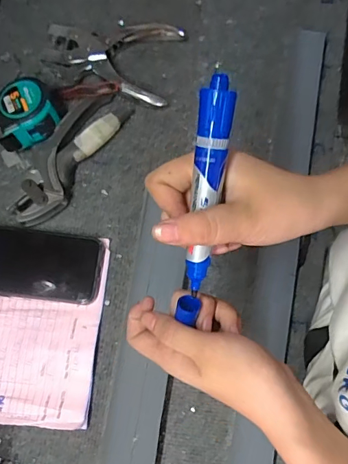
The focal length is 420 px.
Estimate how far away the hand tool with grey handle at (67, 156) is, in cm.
46.3
